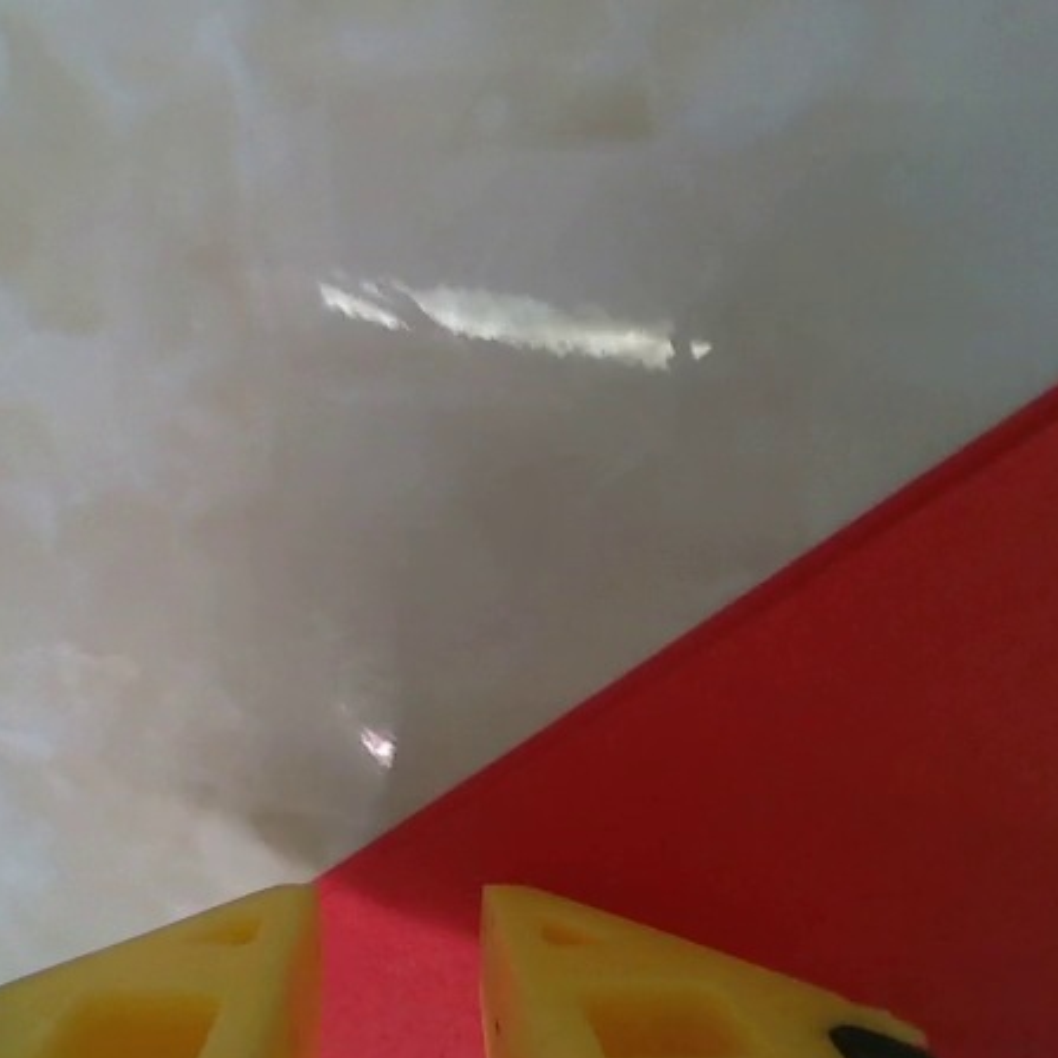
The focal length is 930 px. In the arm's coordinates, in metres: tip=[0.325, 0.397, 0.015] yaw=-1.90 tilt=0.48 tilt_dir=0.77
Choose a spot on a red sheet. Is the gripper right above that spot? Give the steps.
Red sheet: pixel (872, 785)
Spot straight below the gripper: (420, 906)
Gap right in the image ≈ 0.041 m
Gap up in the image ≈ 0.022 m
Image right, in the arm's axes = (cos(yaw), sin(yaw)) = (cos(-1.90), sin(-1.90)) = (-0.323, -0.946)
Image up, in the arm's axes = (-sin(yaw), cos(yaw)) = (0.946, -0.323)
Move = gap right * image right + gap up * image up = 0.041 * (-0.323, -0.946) + 0.022 * (0.946, -0.323) = (0.008, -0.046) m
New position = tip + move = (0.325, 0.397) + (0.008, -0.046) = (0.333, 0.351) m
Distance to move = sqrt(0.008^2 + (-0.046)^2) = 0.047 m
Lined up (within 0.02 m)? 0.047 >= 0.02, so no
